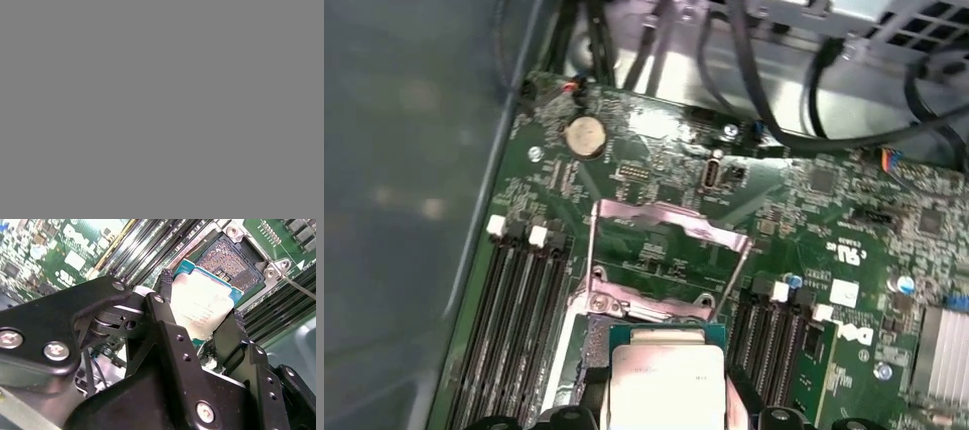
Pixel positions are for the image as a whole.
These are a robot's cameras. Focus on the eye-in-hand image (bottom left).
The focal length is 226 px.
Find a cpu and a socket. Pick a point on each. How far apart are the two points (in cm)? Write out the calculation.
Cpu: pixel (204, 306), depth ≈ 14.6 cm
Socket: pixel (232, 256), depth ≈ 17.1 cm
Difference across the image ≈ 4.7 cm
Depth difference = 17.1 - 14.6 = 2.5 cm
Straight-line distance = √(difference across the image² + depth difference²) = √(4.7² + 2.5²) = 5.3 cm
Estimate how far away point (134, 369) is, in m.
0.096
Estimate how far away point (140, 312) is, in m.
0.104
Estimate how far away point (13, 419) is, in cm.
5.9
